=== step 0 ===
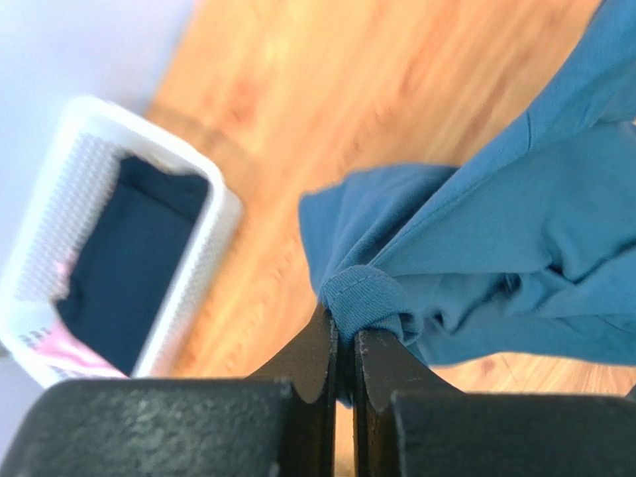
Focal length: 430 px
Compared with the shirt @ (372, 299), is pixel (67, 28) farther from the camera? Yes
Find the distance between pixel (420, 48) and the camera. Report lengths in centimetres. Roughly 49.1 cm
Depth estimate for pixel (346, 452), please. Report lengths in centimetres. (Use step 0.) Roughly 6.5 cm
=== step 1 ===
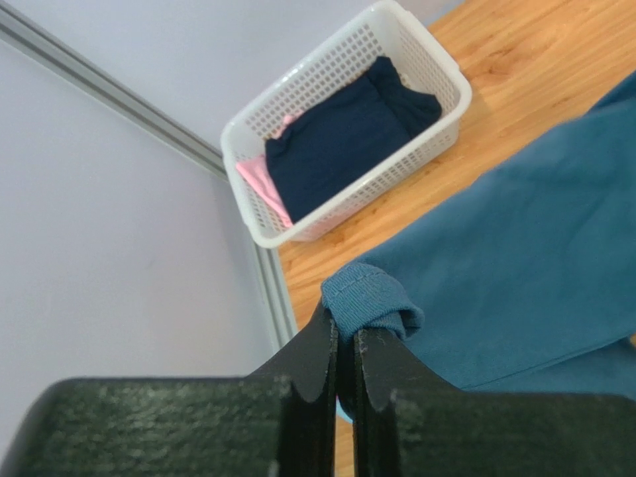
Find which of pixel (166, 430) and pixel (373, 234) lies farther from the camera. Pixel (373, 234)
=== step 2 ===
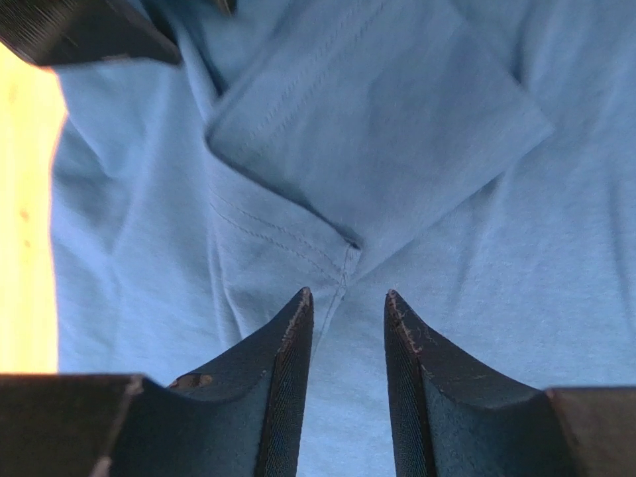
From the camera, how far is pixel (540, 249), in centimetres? Roughly 16.2 cm
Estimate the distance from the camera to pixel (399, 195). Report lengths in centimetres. Roughly 17.1 cm
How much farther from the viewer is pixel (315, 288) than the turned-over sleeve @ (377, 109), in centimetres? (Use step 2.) Roughly 3.1 cm
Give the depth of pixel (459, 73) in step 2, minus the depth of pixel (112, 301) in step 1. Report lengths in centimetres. -34.7 cm
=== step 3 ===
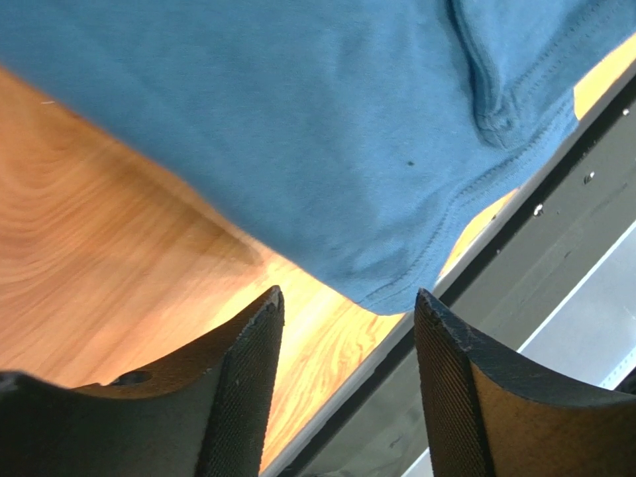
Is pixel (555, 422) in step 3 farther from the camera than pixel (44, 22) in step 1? No
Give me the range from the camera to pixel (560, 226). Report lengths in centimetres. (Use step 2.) Roughly 15.7 cm
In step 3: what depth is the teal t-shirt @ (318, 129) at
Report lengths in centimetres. Roughly 13.3 cm
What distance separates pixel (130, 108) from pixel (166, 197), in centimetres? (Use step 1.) Roughly 14.9 cm
